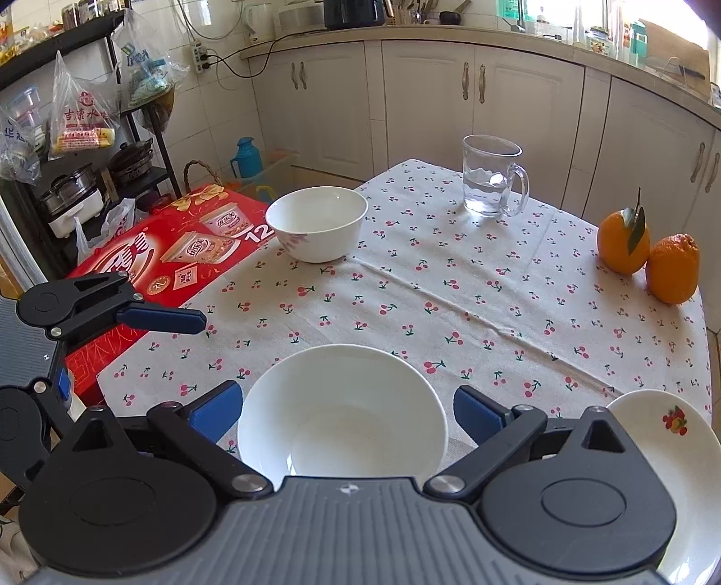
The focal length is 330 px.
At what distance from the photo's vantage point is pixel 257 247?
0.45 meters

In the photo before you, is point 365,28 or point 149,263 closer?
point 149,263

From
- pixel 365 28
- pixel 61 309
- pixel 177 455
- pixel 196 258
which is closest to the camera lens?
pixel 177 455

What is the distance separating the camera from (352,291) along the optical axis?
33.5 cm

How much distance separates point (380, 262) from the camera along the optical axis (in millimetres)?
366

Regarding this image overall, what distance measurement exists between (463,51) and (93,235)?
1.41m

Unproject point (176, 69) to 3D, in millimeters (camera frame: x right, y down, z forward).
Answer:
(-590, -816, 812)

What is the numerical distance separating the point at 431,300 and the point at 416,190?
0.24m

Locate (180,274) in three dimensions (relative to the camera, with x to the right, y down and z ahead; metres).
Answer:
(-0.238, -0.048, 0.429)

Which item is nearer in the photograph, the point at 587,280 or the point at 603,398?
the point at 603,398

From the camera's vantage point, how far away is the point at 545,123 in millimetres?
823

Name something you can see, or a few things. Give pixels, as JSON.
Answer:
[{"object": "fruit-printed plate", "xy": [676, 455]}, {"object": "single bowl", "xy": [316, 228]}]

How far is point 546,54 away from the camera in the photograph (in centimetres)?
64.1

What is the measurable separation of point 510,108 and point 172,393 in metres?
1.18

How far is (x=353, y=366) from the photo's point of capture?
18.9 cm

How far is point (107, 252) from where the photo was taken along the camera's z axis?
0.50m

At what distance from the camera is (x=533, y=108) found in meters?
0.82

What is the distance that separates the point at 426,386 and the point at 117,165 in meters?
1.46
